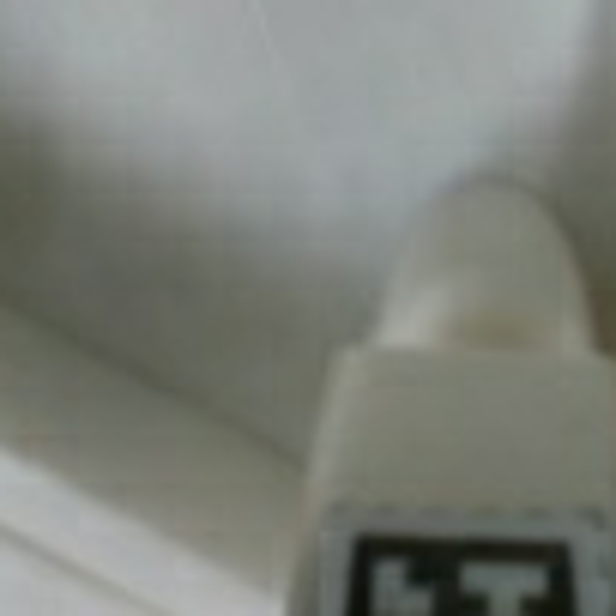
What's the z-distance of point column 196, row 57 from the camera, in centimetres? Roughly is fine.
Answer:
14
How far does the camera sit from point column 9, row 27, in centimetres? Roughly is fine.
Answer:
15
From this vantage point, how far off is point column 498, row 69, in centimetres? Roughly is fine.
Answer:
14
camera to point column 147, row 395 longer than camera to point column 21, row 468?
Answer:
Yes
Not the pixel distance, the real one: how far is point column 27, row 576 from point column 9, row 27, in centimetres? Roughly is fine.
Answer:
5
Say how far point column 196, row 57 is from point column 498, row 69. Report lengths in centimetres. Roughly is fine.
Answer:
4
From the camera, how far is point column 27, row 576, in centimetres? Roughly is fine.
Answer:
13
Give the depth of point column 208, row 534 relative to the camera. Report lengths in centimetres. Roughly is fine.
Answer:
13
